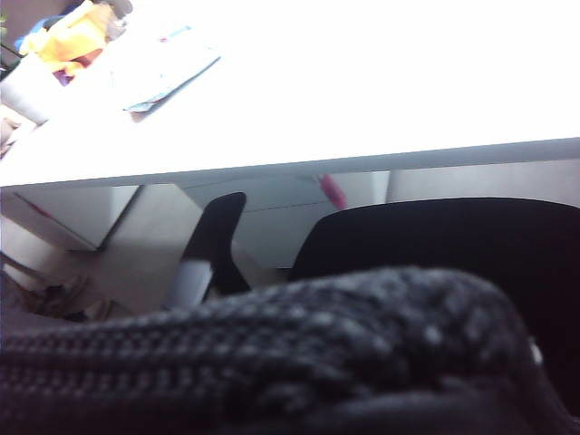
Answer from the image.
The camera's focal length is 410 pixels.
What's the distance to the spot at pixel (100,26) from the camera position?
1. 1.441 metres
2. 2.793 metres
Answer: 1.
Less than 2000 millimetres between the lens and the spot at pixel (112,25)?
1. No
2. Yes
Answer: 2.
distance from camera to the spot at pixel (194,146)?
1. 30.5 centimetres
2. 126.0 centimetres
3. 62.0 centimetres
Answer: 3.
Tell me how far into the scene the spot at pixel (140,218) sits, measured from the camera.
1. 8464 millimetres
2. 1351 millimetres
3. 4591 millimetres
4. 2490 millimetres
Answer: 4.
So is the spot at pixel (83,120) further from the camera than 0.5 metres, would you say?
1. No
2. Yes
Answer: 2.
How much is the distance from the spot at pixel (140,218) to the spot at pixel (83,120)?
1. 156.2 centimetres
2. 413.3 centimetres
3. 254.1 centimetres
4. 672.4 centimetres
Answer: 1.
